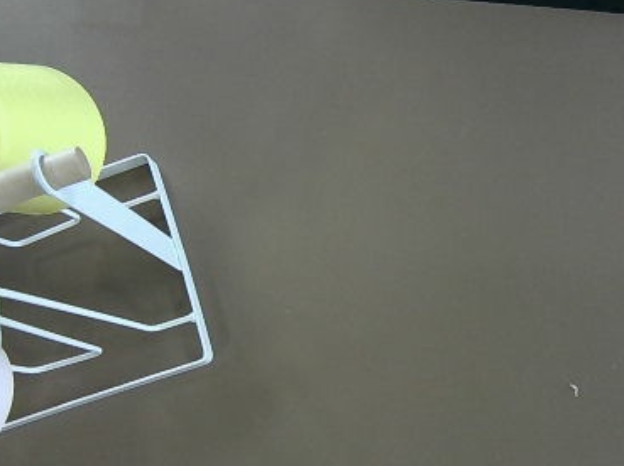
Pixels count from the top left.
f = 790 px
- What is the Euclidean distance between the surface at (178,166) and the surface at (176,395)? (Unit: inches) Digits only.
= 5.5
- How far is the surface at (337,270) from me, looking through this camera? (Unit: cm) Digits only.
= 46.7
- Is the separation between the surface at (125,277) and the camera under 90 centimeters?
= yes
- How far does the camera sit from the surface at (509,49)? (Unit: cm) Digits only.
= 48.2
